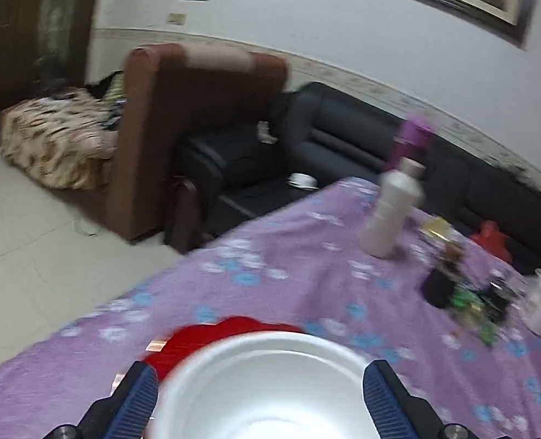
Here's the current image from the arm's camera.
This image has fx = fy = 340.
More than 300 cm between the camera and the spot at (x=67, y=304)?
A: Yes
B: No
B
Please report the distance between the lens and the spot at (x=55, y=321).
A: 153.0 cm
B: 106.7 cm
B
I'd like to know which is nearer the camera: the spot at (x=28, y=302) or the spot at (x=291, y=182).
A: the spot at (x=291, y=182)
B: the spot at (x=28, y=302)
B
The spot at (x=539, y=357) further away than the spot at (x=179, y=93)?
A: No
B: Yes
A
